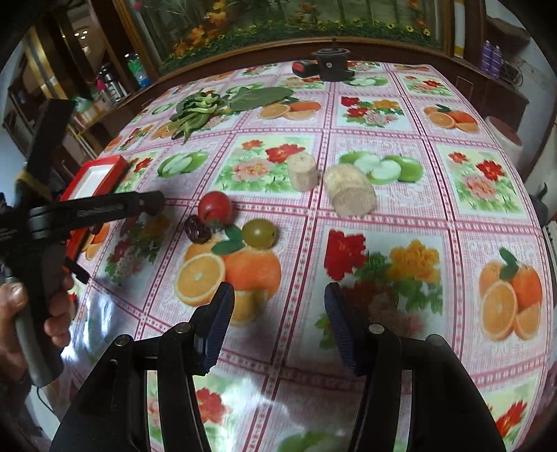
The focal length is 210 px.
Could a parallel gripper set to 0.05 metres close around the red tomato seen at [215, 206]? yes
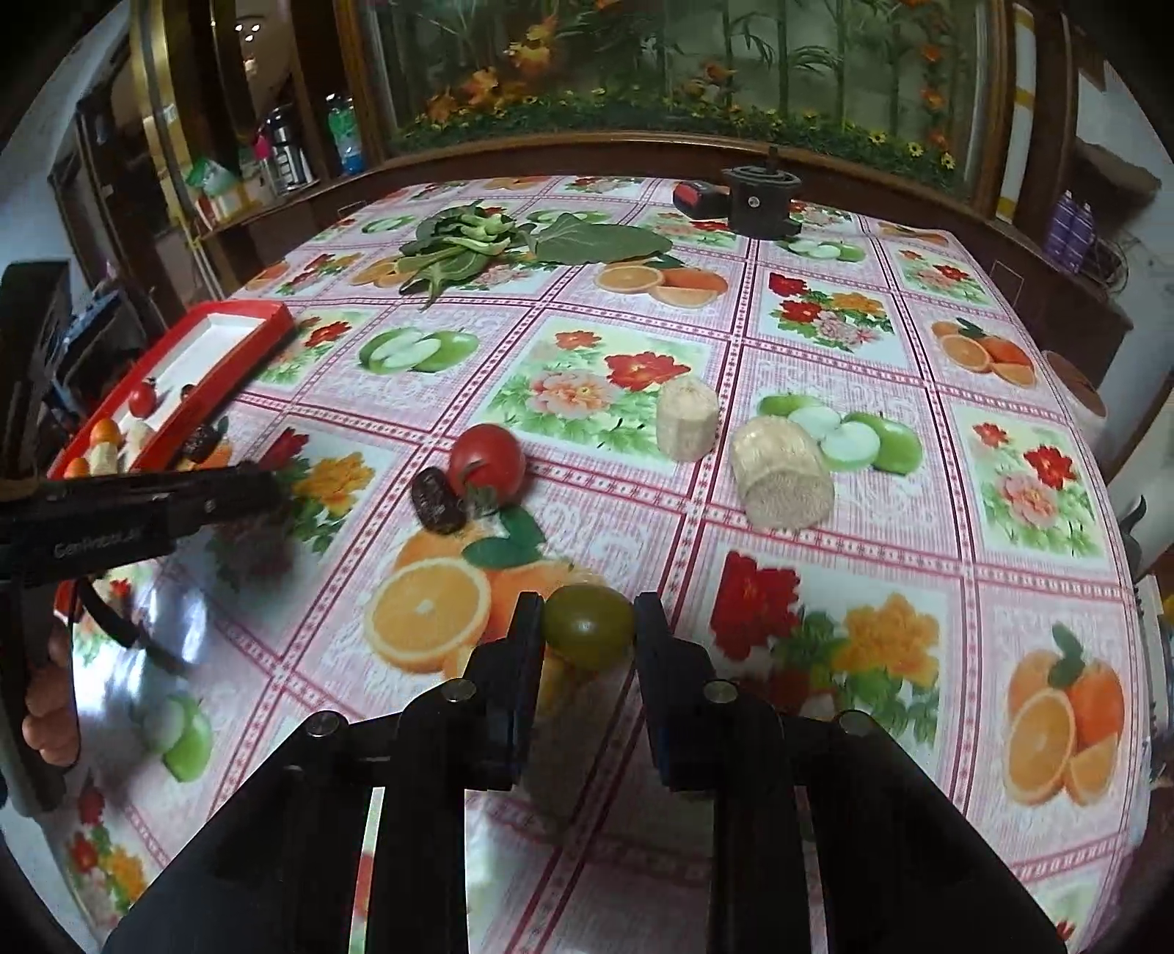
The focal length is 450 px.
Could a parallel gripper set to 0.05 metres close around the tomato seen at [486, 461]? yes
